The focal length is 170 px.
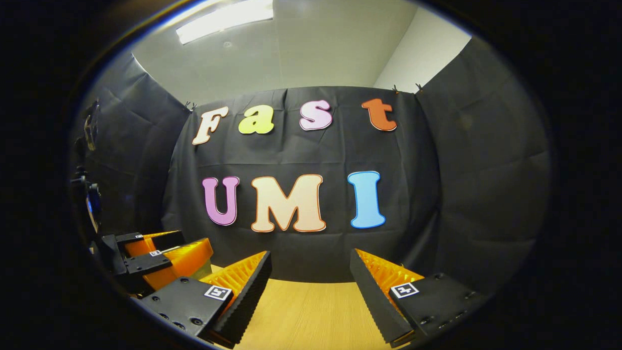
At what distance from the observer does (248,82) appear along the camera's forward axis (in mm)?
1885

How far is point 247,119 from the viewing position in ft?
3.09

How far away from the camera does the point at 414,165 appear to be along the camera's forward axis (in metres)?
0.78

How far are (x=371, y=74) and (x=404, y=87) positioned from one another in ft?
3.25

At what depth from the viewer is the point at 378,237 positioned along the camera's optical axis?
705mm

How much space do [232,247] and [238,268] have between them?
833mm

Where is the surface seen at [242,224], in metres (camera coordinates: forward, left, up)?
(0.772, 0.371, -0.297)

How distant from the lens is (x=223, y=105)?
1015 millimetres

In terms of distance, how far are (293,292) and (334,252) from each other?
1.041ft

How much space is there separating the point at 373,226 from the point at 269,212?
53.6cm

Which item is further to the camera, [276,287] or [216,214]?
[216,214]

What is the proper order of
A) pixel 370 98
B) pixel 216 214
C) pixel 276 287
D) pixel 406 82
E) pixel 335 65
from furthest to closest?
pixel 335 65 > pixel 406 82 > pixel 370 98 > pixel 216 214 > pixel 276 287

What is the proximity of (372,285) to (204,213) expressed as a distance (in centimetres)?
100.1

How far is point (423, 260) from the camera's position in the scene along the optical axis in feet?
2.11

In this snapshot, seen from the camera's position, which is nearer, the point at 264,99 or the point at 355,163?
the point at 355,163

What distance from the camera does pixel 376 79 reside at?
1.97m

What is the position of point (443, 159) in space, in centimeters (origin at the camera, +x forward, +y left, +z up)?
(72.6, -79.8, 11.6)

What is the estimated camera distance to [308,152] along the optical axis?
86.5cm

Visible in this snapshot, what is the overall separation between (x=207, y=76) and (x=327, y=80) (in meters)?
1.82

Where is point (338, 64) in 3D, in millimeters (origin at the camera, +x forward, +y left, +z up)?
(1700, -379, 1742)

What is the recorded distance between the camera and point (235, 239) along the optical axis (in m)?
0.75

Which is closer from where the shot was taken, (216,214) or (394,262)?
(394,262)

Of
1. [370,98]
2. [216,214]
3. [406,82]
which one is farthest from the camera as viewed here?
[406,82]
